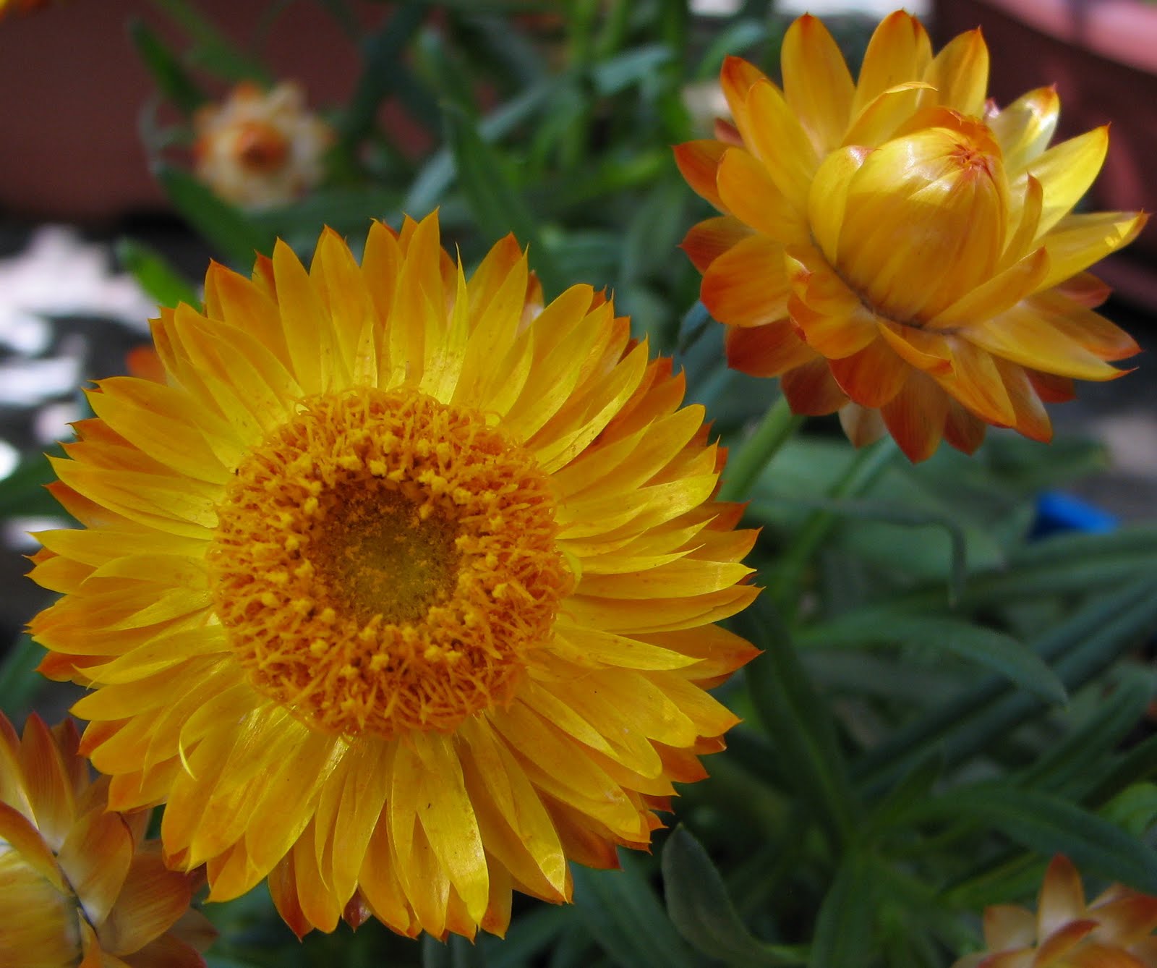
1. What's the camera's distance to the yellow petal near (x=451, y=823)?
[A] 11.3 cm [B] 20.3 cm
A
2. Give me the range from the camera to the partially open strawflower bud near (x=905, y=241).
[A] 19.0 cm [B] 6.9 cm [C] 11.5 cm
C
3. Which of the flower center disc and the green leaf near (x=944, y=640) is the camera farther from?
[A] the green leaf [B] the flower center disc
A
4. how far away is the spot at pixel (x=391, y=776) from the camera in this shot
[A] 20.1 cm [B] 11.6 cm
B
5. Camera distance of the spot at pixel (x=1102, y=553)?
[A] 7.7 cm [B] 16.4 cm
B
